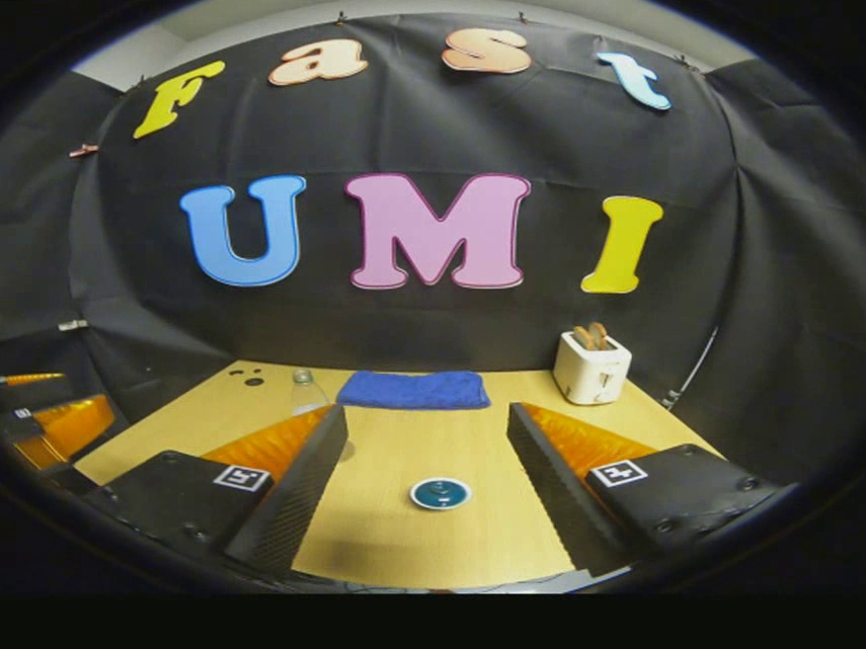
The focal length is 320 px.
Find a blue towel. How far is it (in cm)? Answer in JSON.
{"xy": [446, 392], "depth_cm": 79.9}
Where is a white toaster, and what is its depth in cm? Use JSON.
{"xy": [589, 372], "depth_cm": 65.0}
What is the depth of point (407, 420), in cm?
69.3
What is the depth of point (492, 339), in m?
0.810
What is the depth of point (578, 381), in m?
0.681
